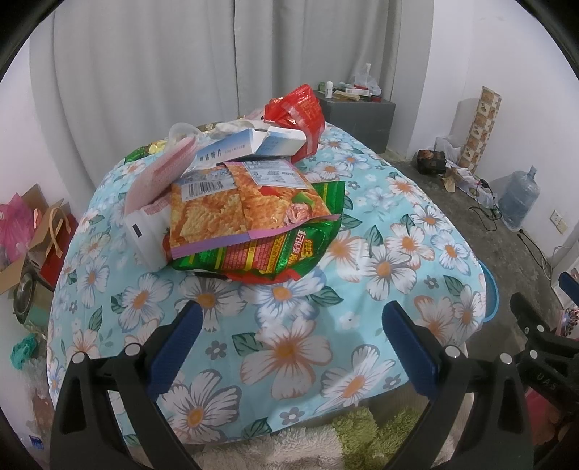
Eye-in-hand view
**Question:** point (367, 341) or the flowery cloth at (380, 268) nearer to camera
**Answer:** point (367, 341)

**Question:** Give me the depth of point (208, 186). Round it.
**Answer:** 18 cm

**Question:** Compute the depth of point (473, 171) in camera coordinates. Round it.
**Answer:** 120 cm

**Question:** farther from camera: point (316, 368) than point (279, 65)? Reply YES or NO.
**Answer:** NO

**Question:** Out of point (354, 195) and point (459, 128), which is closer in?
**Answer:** point (354, 195)

